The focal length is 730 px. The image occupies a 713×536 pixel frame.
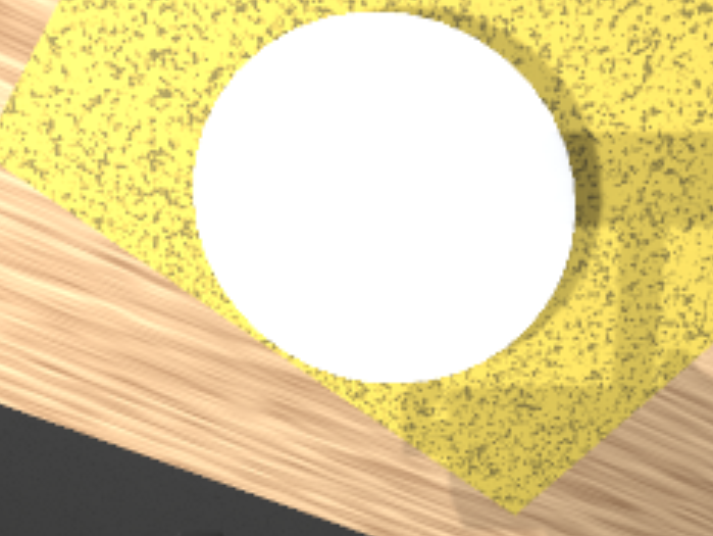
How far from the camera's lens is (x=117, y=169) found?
35.8 centimetres

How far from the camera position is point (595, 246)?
338 mm

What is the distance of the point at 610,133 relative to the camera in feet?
1.04

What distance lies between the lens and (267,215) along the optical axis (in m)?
0.35

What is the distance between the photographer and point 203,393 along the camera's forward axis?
0.40m

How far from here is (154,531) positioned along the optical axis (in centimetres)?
139.2

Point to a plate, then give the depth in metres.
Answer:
(384, 197), 0.340 metres
